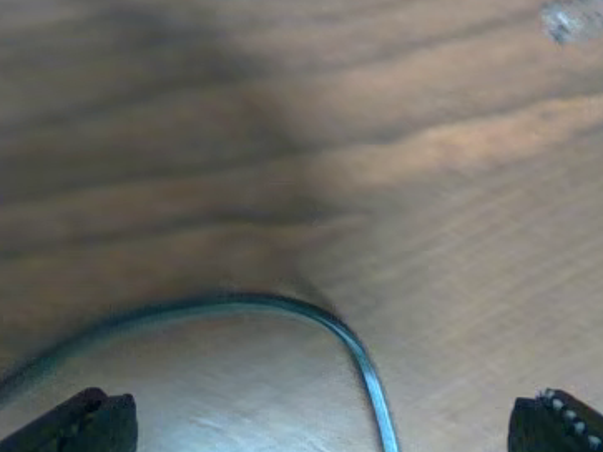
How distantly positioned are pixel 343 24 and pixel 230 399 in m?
0.117

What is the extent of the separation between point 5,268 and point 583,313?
0.177 meters

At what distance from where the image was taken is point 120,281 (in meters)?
0.140

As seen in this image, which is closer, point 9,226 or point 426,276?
point 9,226

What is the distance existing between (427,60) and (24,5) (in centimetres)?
11.9

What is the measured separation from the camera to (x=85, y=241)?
14.0cm

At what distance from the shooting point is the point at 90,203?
141mm

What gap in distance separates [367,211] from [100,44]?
8.8cm

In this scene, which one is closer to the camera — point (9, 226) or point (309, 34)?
point (9, 226)

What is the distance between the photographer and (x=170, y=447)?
138mm

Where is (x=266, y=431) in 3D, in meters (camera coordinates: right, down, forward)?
(-0.009, 0.055, 0.145)

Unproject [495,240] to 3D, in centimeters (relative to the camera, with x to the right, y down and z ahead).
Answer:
(6.4, 0.5, 17.5)

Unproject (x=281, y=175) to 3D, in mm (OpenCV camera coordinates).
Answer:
(-6, -15, 157)

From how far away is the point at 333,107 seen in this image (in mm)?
165

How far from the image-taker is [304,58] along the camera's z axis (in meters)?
0.165

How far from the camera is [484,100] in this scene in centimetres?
18.2

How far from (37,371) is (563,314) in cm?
15.9

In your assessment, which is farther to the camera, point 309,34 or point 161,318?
point 309,34

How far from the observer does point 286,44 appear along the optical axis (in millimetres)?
164

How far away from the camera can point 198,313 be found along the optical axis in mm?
145
